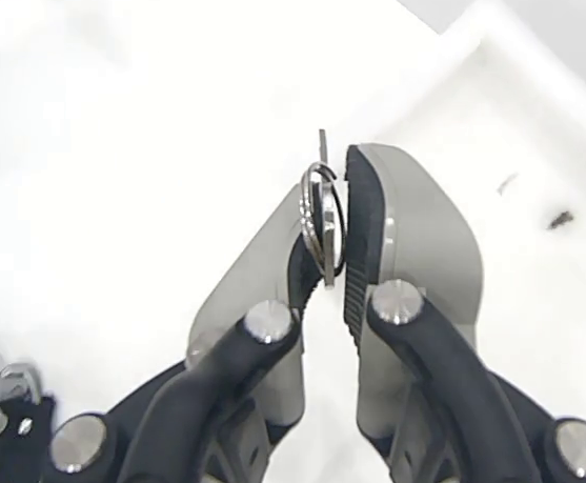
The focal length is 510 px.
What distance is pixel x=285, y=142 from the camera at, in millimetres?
Approximately 317mm
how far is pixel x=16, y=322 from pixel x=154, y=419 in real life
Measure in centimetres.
Approximately 30.7cm
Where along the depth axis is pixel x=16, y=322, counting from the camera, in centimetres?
Approximately 34.1cm
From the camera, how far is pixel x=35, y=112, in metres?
Approximately 0.346m
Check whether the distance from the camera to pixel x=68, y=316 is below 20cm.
No
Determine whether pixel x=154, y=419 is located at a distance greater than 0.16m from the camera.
No
